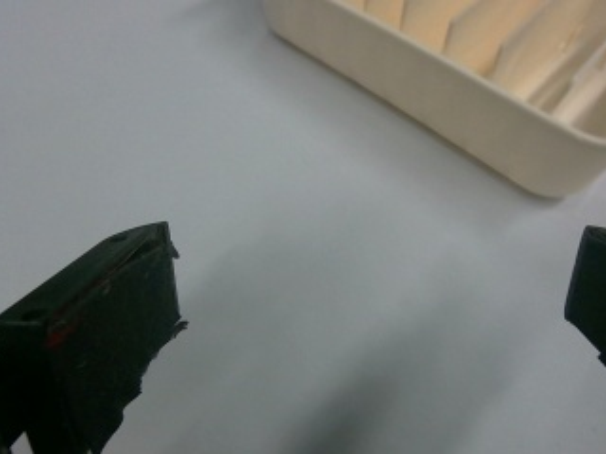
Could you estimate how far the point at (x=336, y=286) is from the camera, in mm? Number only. 179
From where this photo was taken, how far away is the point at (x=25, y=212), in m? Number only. 0.203
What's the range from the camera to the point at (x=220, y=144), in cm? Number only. 22.3
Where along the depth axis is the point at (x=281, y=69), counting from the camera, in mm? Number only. 253
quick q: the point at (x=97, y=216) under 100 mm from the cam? no
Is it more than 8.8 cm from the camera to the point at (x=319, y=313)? yes
